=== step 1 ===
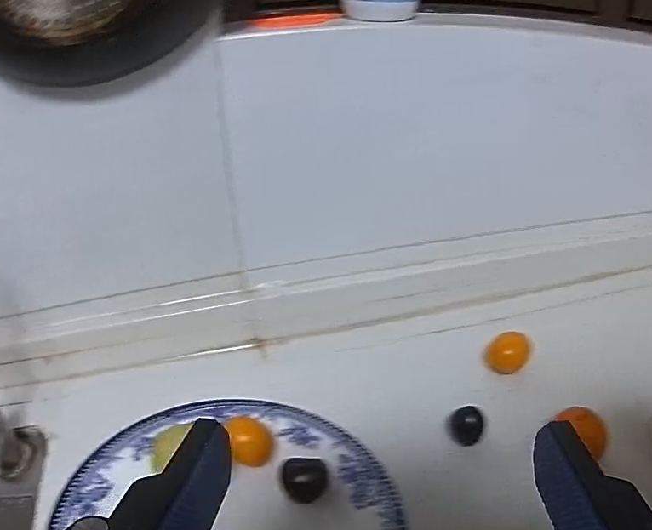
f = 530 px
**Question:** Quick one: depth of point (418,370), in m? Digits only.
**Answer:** 0.40

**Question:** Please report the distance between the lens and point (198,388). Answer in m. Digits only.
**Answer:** 0.39

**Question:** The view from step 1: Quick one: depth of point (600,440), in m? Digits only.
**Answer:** 0.28

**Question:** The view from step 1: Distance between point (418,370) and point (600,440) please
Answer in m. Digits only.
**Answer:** 0.16

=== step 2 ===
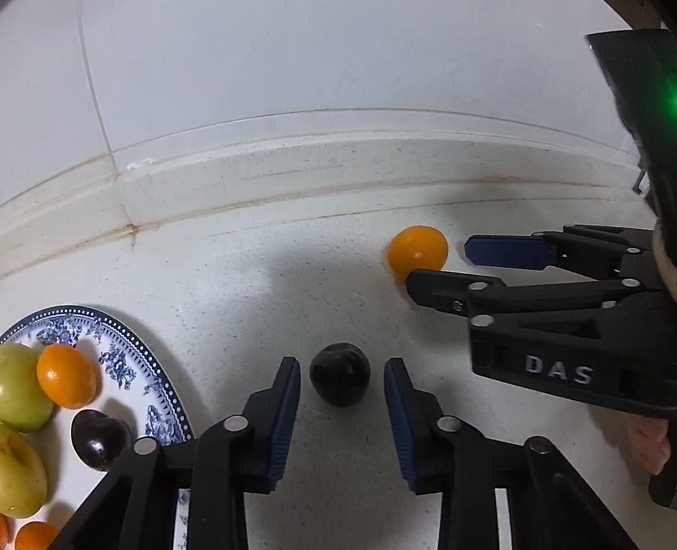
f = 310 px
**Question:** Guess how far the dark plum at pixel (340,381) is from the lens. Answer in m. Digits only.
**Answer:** 0.11

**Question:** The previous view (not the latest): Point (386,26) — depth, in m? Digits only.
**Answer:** 0.35

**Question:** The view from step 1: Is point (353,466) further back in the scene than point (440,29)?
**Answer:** no

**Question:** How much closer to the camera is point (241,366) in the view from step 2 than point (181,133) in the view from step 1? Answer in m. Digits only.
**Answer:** 0.22

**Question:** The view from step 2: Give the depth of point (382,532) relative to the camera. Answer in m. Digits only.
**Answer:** 0.09

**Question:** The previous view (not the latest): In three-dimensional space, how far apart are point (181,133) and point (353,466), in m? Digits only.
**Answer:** 0.25

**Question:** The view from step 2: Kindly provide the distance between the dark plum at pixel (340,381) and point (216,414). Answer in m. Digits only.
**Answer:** 0.06

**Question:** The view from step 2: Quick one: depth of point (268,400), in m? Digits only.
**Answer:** 0.09

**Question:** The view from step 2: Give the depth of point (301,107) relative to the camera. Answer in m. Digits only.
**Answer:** 0.19

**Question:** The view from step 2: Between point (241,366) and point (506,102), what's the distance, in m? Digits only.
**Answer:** 0.29

